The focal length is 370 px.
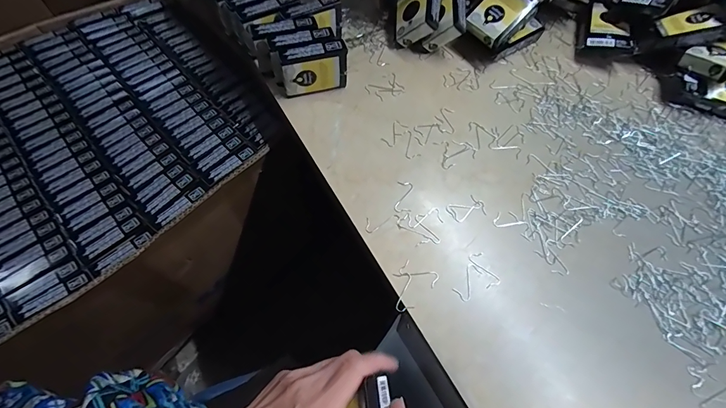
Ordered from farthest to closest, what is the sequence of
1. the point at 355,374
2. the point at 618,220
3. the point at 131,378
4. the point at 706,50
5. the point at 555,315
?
1. the point at 706,50
2. the point at 618,220
3. the point at 555,315
4. the point at 131,378
5. the point at 355,374

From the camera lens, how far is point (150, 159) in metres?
0.454

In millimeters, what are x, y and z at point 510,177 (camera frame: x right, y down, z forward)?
(159, -29, 394)

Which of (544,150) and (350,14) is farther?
(350,14)

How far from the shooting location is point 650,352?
0.318 m

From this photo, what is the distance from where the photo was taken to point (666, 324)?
1.078 ft

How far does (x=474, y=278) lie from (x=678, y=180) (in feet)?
0.854

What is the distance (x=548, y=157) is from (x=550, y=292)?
0.153 m

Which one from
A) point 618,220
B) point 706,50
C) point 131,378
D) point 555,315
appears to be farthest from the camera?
point 706,50

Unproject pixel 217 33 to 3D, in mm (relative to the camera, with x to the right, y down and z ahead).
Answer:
(-202, -236, 510)

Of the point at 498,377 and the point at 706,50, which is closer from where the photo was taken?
the point at 498,377

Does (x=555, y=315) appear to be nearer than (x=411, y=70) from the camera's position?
Yes

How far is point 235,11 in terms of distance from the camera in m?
0.414

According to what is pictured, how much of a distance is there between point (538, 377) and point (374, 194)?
8.56 inches

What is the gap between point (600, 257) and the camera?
1.170ft

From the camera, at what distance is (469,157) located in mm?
404

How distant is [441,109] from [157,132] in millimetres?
358

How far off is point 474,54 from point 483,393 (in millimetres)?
387

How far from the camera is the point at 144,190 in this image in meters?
0.434

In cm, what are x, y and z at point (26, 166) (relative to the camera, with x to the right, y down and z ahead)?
(-41.0, -4.5, 44.8)

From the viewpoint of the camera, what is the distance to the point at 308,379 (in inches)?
10.89

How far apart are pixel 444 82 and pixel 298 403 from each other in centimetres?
37.5

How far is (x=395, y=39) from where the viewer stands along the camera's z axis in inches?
18.23
